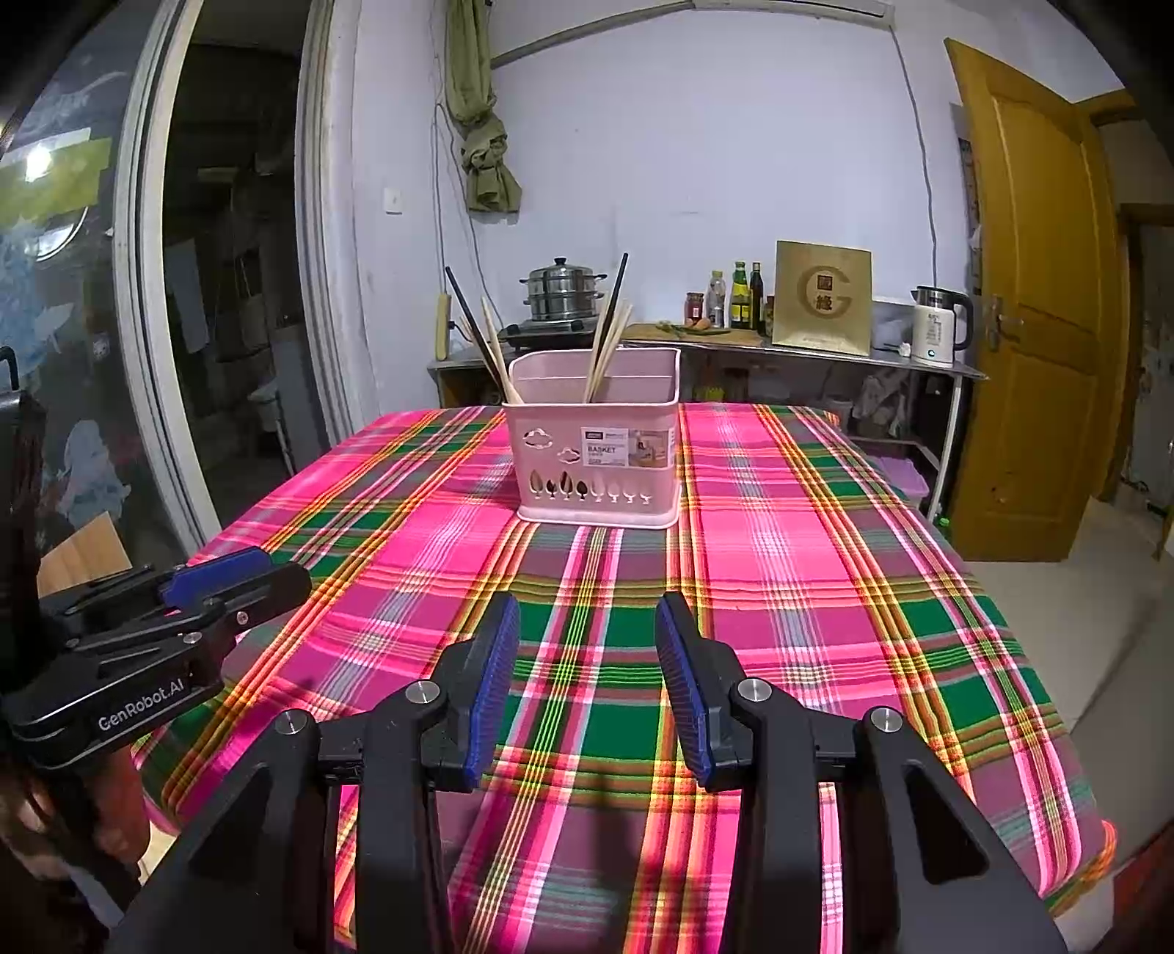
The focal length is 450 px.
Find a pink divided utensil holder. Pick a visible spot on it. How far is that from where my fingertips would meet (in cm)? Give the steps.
Where the fingertips would meet: pixel (587, 617), depth ~ 12.9 cm
Pink divided utensil holder: pixel (601, 461), depth ~ 37.3 cm
Forward = object depth - fingertip depth = 37.3 - 12.9 = 24.4 cm
Right of the fingertips ~ 1.3 cm
Down from the fingertips ~ -6.2 cm
Distance = sqrt(forward**2 + right**2 + down**2) = sqrt(24.4**2 + 1.3**2 + (-6.2)**2) = 25.2 cm
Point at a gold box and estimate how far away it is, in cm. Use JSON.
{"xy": [821, 282], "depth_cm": 102.5}
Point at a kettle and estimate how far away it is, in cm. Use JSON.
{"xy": [935, 323], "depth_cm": 93.9}
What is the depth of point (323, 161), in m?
0.90
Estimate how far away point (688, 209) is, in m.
1.42
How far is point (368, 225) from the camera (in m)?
1.08
